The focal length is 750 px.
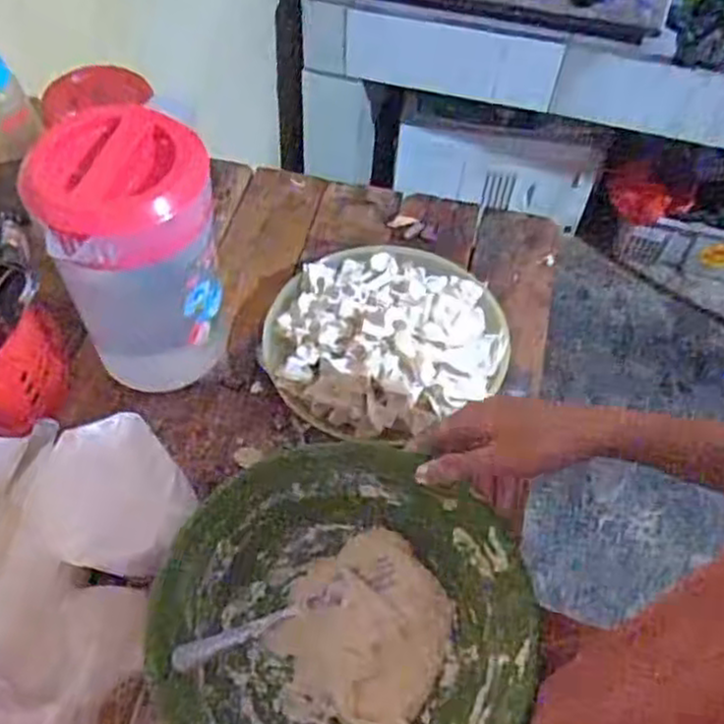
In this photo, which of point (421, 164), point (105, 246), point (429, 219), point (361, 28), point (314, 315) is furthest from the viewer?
point (421, 164)

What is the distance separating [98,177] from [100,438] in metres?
0.182

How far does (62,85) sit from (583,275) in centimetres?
140.1

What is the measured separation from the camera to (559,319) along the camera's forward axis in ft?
5.735

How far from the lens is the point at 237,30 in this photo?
1504mm

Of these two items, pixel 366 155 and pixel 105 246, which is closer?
pixel 105 246

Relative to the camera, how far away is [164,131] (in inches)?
21.30

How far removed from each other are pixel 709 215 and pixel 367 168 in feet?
2.649

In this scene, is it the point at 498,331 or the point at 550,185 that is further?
the point at 550,185

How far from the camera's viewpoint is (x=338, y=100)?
1597mm

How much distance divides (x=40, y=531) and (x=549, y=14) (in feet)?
4.063

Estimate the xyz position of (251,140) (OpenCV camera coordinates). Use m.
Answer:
(-0.258, -0.517, 1.718)

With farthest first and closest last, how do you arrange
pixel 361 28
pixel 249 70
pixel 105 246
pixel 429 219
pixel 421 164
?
pixel 421 164
pixel 249 70
pixel 361 28
pixel 429 219
pixel 105 246

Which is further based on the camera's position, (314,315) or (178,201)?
(314,315)

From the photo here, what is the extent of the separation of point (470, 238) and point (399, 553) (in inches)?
14.58

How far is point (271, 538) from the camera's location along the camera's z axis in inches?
22.16

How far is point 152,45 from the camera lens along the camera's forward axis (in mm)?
1489

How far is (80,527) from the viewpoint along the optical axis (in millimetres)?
485

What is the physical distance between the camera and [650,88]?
139.3cm

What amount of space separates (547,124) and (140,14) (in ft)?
2.837

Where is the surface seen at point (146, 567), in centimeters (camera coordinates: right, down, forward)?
(-14.6, 13.9, 50.3)

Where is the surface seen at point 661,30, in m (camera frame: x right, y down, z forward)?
(0.553, -0.614, 1.385)

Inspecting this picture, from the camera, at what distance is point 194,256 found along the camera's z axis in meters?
0.546
